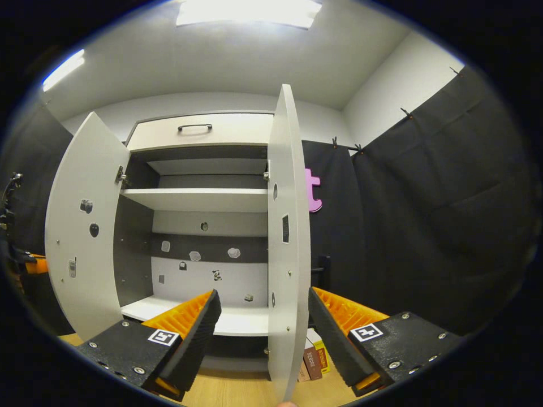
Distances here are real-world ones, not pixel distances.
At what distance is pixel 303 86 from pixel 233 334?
2.541 meters

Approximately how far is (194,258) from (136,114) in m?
2.090

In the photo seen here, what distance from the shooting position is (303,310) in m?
0.147

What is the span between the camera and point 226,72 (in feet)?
4.906

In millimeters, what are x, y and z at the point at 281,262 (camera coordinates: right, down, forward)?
(14, 90, 232)

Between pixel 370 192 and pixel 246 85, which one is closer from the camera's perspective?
pixel 370 192

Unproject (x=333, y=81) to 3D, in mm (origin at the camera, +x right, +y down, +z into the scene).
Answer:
(788, -1694, 1652)

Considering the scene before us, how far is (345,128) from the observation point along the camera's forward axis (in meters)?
2.089

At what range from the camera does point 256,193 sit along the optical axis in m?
0.444

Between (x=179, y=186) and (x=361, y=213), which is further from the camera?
(x=361, y=213)

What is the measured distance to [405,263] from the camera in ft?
2.380

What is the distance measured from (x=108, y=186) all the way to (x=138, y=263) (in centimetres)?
31.8

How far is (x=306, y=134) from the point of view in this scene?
1867mm

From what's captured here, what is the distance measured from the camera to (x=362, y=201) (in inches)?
45.84

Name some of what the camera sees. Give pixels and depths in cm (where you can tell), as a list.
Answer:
- wooden floor (231, 390)
- dark handle (195, 126): 47.0 cm

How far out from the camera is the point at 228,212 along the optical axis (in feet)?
2.213

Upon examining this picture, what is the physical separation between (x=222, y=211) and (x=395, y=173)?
1.002 meters

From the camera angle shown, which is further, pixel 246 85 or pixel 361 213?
pixel 246 85
